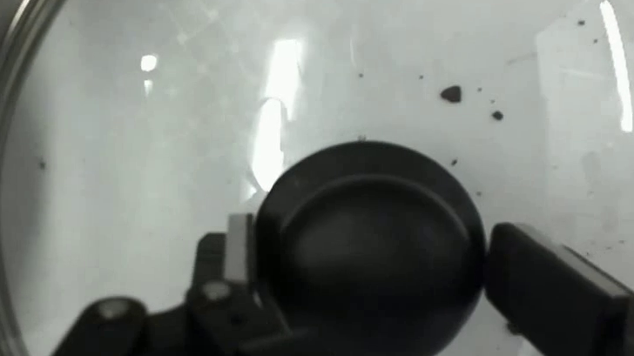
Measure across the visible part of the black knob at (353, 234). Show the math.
Physical size ≈ 5.7 cm
Opposite edges: (279, 179), (466, 320)
Size in pixels = sqrt((466 - 279)^2 + (320 - 179)^2) = 234 px
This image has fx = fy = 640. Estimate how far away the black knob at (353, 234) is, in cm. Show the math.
Distance from the camera = focal length * physical size / size in pixels = 640 * 5.7 / 234 = 15.6 cm
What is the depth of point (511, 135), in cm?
18.9
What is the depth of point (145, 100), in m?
0.20
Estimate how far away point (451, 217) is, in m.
0.15
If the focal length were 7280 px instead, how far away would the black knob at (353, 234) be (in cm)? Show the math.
Distance from the camera = focal length * physical size / size in pixels = 7280 * 5.7 / 234 = 177.3 cm
